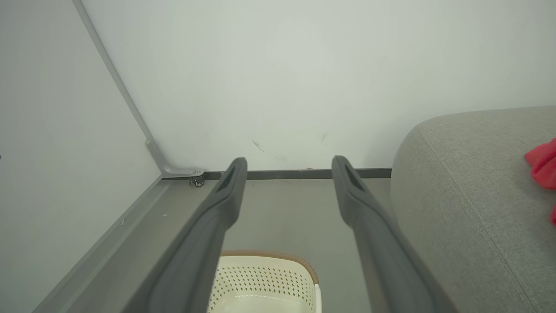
more remote of the spot at x=494, y=83 and the spot at x=120, y=59 = spot at x=120, y=59
the spot at x=216, y=210 depth (mm) = 86
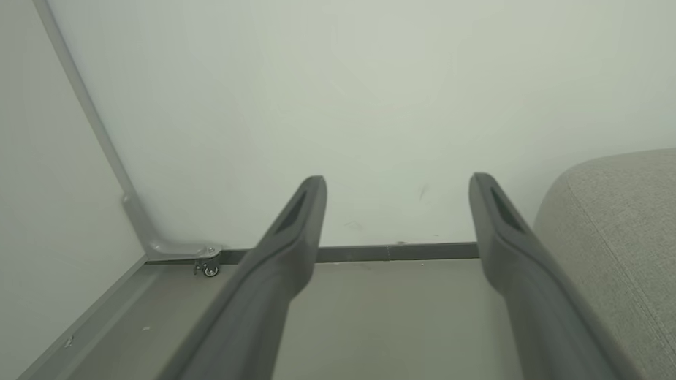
more remote of the spot at x=670, y=203 and the spot at x=90, y=163 = spot at x=90, y=163
the spot at x=65, y=59 depth (mm) = 934
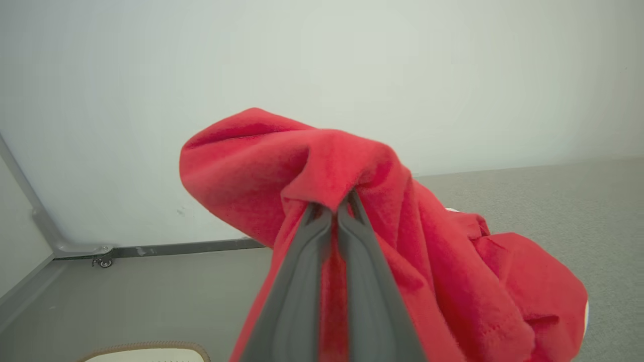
more remote of the spot at x=502, y=142 and the spot at x=428, y=37 = spot at x=502, y=142
the spot at x=79, y=227 depth (mm) = 935
